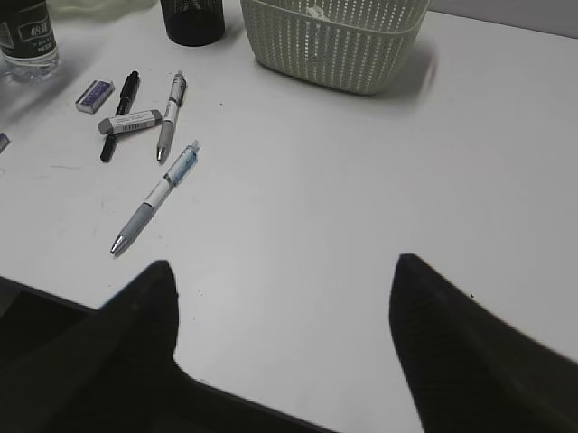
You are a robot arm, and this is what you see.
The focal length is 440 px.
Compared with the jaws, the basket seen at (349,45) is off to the right.
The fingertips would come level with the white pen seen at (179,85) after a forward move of 0.419 meters.
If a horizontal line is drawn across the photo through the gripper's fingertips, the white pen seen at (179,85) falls above it.
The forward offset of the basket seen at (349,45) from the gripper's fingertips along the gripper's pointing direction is 0.386 meters.
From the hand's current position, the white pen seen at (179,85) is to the left.
